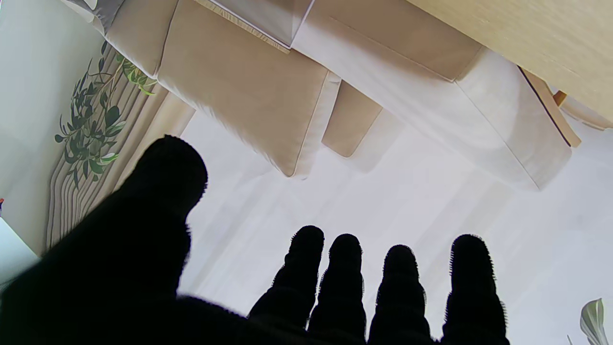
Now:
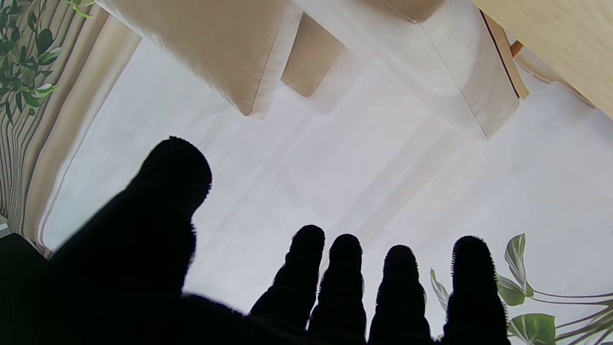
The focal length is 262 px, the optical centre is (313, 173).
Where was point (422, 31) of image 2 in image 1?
[459, 89]
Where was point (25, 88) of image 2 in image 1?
[91, 157]
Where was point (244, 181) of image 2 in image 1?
[285, 239]
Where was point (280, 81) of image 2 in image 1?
[321, 143]
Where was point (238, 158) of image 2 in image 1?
[280, 215]
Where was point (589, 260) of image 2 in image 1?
out of view
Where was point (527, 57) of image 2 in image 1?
[573, 106]
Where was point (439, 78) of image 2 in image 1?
[481, 132]
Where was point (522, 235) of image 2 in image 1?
[598, 300]
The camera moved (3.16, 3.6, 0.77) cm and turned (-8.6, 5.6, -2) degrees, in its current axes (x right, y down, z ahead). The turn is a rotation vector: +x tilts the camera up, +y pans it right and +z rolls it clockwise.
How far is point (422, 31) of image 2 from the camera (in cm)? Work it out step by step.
Match in image 1: (459, 89)
Lens distortion: small
With the camera's turn undone = (459, 89) rotated by (8.6, -5.6, 2) degrees = (438, 54)
Parallax in y = 54 - 31 = 23 px
Pixels from centre = 54 - 173 = -119 px
Depth = (focal length × move down - pixels from centre × move ahead) / parallax = (262 × 3.6 - (-119) × 0.77) / 23 = (943.2 - (-91.63)) / 23 = 1034.83 / 23 = 45.0 cm
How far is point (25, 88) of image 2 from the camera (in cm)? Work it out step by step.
Match in image 1: (91, 157)
Lens distortion: too large to triangulate
Depth ≈ 57.9 cm
